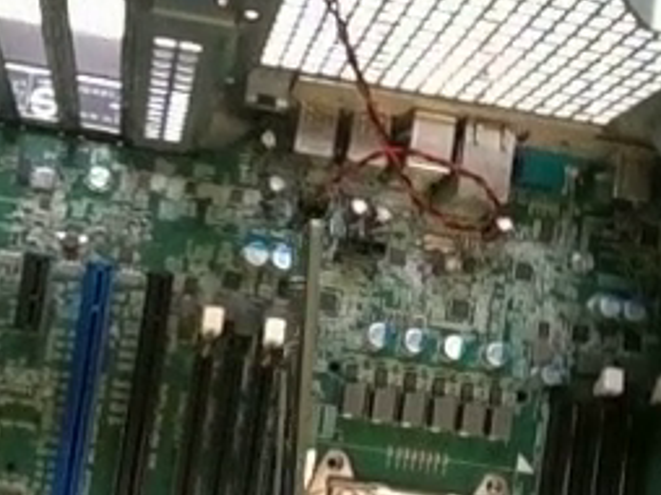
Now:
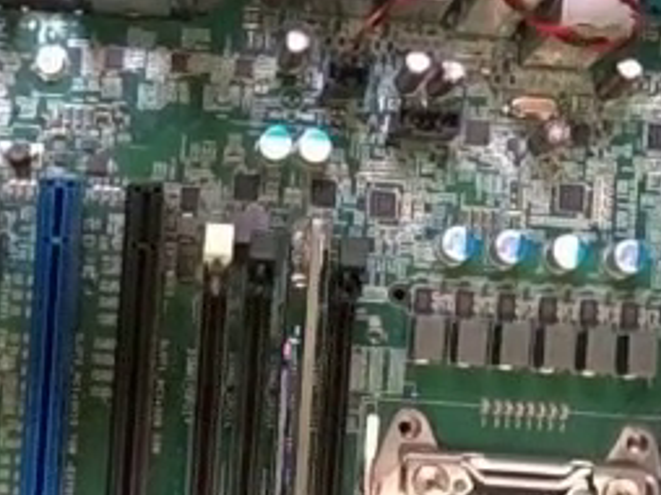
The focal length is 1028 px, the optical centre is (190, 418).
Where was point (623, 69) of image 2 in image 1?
[500, 223]
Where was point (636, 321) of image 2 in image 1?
[499, 400]
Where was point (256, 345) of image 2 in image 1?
[231, 394]
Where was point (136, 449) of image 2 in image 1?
[140, 463]
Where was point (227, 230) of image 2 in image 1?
[219, 312]
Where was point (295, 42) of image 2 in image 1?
[275, 184]
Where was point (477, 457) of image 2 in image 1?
[381, 487]
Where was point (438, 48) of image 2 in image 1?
[374, 196]
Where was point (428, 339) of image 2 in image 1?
[352, 400]
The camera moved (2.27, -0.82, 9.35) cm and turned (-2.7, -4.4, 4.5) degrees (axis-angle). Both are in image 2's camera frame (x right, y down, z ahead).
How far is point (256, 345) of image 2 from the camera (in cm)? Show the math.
Same point in image 1: (231, 394)
Lens distortion: small
With the camera's turn undone = (231, 394) rotated by (2.7, 4.4, -4.5) degrees = (307, 339)
Parallax in x = 307 - 256 = 51 px
Pixels from centre = 307 - 190 = 117 px
Depth = (focal length × move right - pixels from centre × move ahead) / parallax = (1028 × 2.27 - 117 × 9.35) / 51 = (2333.56 - 1093.95) / 51 = 1239.61 / 51 = 24.3 cm
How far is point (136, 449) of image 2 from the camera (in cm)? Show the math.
Same point in image 1: (140, 463)
Lens distortion: small
With the camera's turn undone = (140, 463) rotated by (2.7, 4.4, -4.5) degrees = (221, 415)
Parallax in x = 221 - 136 = 85 px
Pixels from centre = 221 - 190 = 31 px
Depth = (focal length × move right - pixels from centre × move ahead) / parallax = (1028 × 2.27 - 31 × 9.35) / 85 = (2333.56 - 289.85) / 85 = 2043.71 / 85 = 24.0 cm
